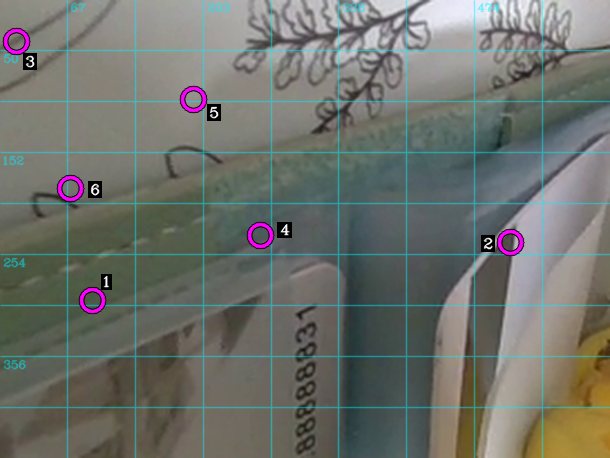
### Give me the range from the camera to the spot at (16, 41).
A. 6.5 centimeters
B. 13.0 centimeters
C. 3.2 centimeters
A. 6.5 centimeters

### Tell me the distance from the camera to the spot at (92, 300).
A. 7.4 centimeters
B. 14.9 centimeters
A. 7.4 centimeters

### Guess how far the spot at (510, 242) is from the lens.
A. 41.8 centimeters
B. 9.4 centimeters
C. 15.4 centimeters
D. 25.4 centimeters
B. 9.4 centimeters

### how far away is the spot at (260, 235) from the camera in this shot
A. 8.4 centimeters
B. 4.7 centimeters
A. 8.4 centimeters

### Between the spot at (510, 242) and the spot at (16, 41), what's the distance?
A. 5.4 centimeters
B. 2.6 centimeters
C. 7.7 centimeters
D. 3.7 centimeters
A. 5.4 centimeters

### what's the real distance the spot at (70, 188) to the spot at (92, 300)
0.9 centimeters.

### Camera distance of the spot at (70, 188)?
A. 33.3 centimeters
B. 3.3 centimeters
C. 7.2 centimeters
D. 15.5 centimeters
C. 7.2 centimeters

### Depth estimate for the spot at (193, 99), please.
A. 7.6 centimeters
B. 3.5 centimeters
A. 7.6 centimeters

